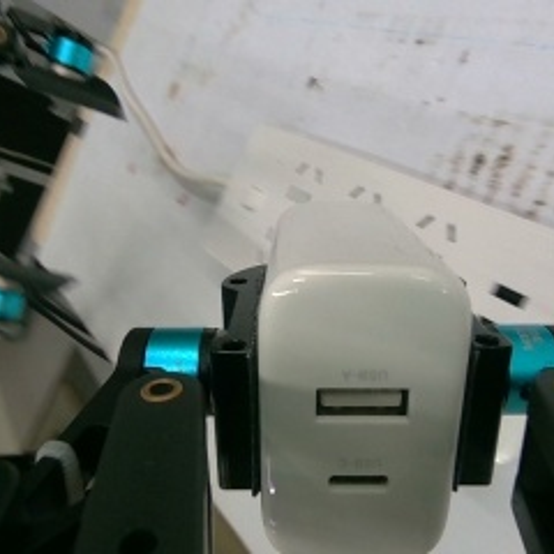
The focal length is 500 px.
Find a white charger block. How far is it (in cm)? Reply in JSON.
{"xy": [365, 317], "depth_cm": 7.2}
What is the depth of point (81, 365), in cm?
187.5
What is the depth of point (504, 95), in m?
0.238
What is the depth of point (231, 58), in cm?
39.2
